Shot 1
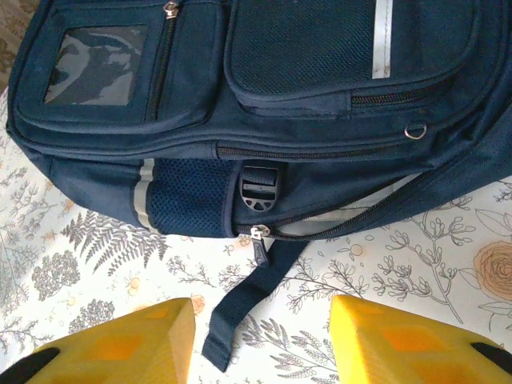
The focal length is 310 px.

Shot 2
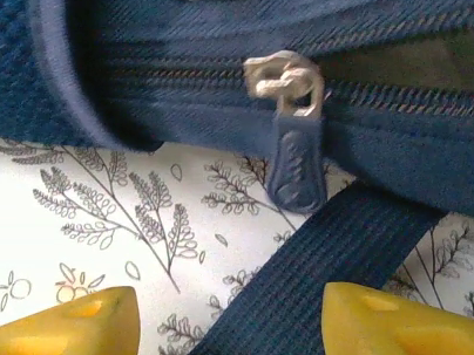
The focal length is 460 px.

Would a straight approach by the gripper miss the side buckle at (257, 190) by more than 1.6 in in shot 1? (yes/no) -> no
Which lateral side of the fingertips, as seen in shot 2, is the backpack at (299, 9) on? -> right
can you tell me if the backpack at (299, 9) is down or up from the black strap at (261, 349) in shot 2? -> up
